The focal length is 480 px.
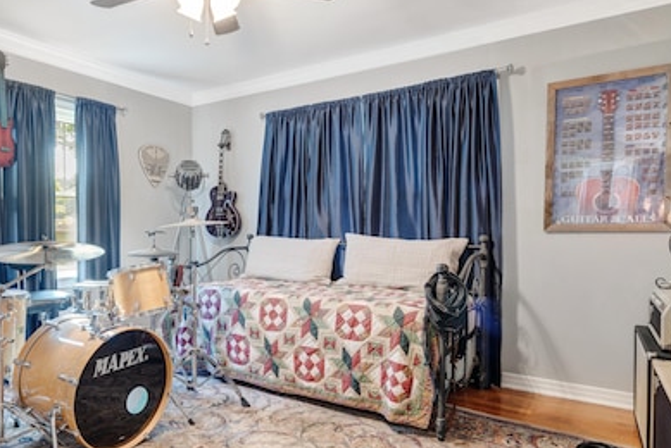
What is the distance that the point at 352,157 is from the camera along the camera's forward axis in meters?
4.02

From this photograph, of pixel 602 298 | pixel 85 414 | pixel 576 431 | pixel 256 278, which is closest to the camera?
pixel 85 414

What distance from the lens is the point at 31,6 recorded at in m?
2.75

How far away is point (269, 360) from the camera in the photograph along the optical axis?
306cm

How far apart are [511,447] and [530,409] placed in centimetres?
65

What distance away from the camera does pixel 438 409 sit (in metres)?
2.55

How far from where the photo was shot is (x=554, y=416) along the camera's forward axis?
296cm

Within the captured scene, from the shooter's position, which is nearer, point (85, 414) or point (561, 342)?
point (85, 414)

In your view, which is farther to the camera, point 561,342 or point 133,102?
point 133,102

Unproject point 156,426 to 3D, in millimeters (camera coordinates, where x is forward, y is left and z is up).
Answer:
(2478, 989, -1111)

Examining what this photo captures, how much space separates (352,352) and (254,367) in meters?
0.74

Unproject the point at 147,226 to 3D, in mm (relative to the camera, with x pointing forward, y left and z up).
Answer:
(4293, 1782, -24)

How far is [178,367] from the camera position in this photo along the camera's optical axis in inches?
137

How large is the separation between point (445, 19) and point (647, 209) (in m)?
1.71

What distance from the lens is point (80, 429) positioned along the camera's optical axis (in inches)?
77.6

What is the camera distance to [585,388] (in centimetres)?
327

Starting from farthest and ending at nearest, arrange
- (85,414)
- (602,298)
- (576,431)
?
(602,298)
(576,431)
(85,414)

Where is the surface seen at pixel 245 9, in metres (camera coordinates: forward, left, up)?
(3.01, 0.58, 1.35)

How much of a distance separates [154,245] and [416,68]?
2767 mm

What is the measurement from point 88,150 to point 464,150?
292 cm

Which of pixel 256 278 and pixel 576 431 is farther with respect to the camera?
pixel 256 278

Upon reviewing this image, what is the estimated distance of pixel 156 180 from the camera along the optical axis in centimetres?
438

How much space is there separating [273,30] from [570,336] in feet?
9.31
